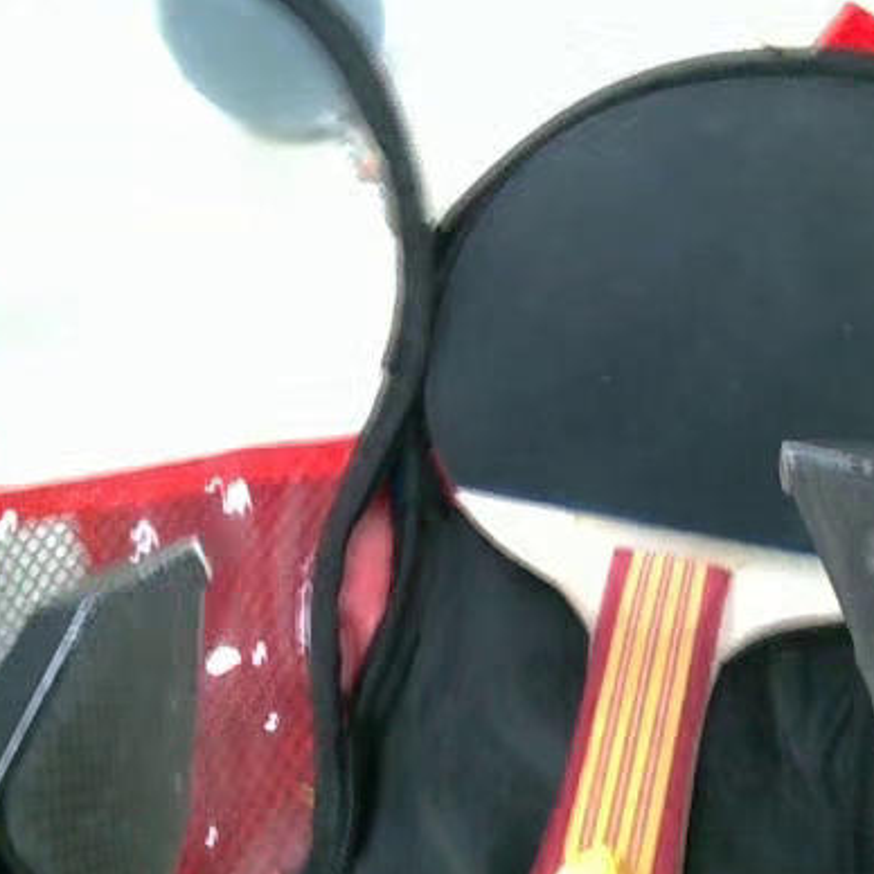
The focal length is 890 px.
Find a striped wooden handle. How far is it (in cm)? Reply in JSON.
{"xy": [636, 690], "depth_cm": 19.3}
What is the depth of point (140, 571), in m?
0.09
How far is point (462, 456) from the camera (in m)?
0.22
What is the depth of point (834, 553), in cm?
9.4
